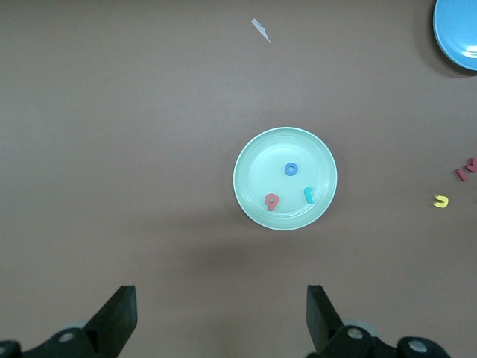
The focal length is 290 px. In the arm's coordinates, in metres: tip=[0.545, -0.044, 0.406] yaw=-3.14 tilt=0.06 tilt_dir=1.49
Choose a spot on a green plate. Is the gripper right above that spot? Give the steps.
Green plate: pixel (257, 160)
Where the gripper would land: (236, 185)
Offset right in the picture ~ 0.041 m
Offset up in the picture ~ 0.043 m
Picture right, in the arm's axes = (cos(yaw), sin(yaw)) = (cos(-3.14), sin(-3.14)) = (-1.000, -0.002)
Picture up, in the arm's axes = (-sin(yaw), cos(yaw)) = (0.002, -1.000)
Move = offset right * picture right + offset up * picture up = 0.041 * (-1.000, -0.002) + 0.043 * (0.002, -1.000) = (-0.041, -0.043) m
Target = tip + move = (0.545, -0.044) + (-0.041, -0.043) = (0.504, -0.087) m
Length of the move = sqrt((-0.041)**2 + (-0.043)**2) = 0.059 m
Lined up (within 0.02 m)? 0.059 >= 0.02, so no
